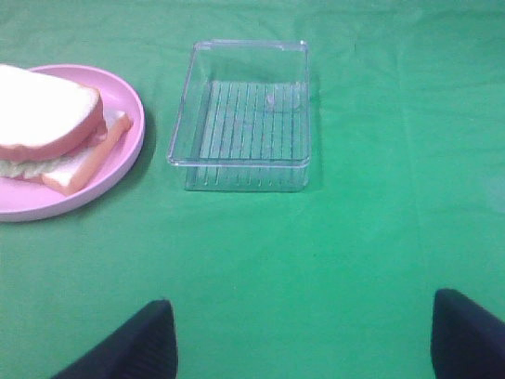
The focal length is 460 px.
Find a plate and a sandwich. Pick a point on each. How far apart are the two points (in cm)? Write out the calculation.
Plate: pixel (25, 200), depth ≈ 43.9 cm
Sandwich: pixel (58, 134), depth ≈ 43.7 cm
Gap in the image plane ≈ 6.9 cm
Depth gap = 43.9 - 43.7 = 0.2 cm
Straight-line distance = √(gap in the image plane² + depth gap²) = √(6.9² + 0.2²) = 6.9 cm
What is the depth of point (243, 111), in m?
0.532
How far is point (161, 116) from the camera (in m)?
0.524
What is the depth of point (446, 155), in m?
0.496
